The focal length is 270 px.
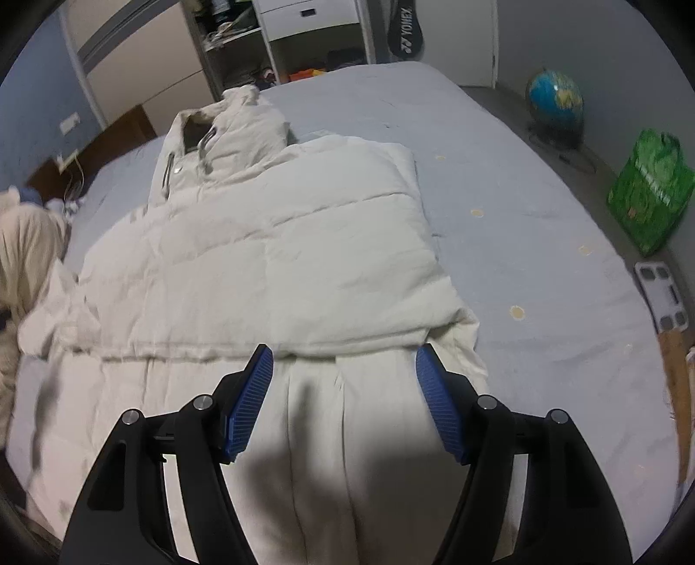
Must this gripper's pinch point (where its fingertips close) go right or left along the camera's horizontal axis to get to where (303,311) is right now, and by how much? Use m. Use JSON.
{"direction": "left", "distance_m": 0.027}

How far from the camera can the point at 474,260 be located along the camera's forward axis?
0.712 feet

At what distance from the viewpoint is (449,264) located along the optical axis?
0.715ft

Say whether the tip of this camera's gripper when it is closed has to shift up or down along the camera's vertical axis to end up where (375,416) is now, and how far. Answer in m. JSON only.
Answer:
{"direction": "down", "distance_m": 0.033}

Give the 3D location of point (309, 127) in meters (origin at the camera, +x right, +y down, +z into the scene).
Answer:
(-0.067, -0.293, 0.440)

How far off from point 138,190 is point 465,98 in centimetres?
83.0

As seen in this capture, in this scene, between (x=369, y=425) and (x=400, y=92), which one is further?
(x=400, y=92)

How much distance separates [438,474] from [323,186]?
224 mm

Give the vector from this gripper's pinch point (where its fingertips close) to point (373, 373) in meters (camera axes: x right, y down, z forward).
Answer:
(0.015, 0.014, 0.017)

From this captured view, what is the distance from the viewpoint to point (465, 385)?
0.083 m

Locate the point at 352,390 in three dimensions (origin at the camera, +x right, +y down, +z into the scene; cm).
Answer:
(0.4, 6.0, 14.2)

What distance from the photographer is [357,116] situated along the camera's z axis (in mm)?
435

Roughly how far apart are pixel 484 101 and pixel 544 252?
1757 mm

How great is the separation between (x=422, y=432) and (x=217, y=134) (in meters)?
0.411

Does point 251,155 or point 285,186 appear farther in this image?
point 251,155

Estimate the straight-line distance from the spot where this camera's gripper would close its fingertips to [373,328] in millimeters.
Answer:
31

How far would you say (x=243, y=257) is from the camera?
20.2 cm

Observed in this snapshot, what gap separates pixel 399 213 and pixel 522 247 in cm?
13.4

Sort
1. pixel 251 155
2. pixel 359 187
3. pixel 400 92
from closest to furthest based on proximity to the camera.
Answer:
pixel 359 187, pixel 251 155, pixel 400 92

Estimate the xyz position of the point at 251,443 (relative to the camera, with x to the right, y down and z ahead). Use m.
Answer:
(-0.055, 0.093, 0.130)

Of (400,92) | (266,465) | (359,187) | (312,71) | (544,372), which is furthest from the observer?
(312,71)

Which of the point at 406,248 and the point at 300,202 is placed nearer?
the point at 406,248

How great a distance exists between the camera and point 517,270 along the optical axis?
0.665 feet

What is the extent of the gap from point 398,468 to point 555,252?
0.242m

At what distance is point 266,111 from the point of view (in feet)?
1.163

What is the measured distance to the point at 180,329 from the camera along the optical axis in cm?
18.0

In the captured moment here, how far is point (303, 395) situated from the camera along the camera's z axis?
14.7cm
